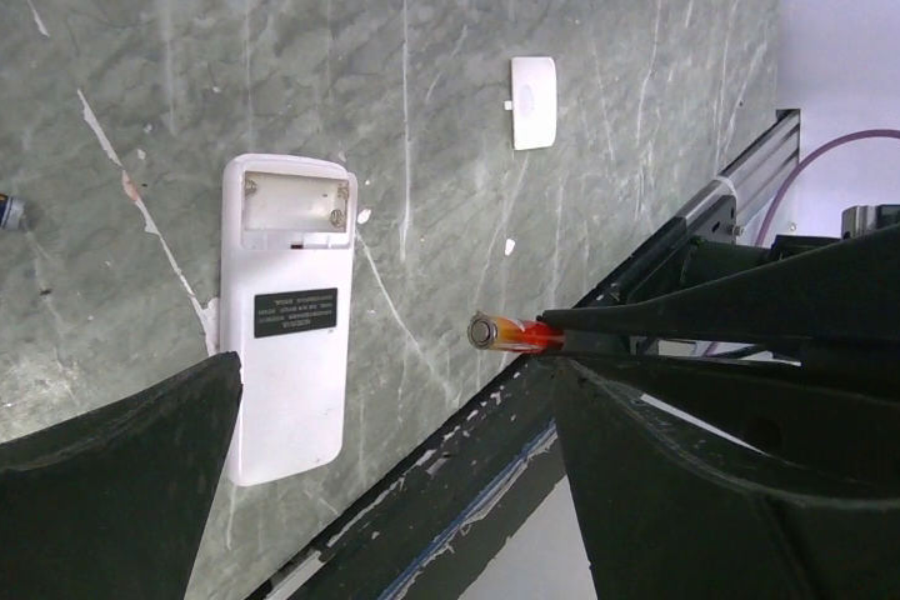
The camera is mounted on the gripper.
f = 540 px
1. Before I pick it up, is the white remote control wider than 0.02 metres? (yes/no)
Yes.
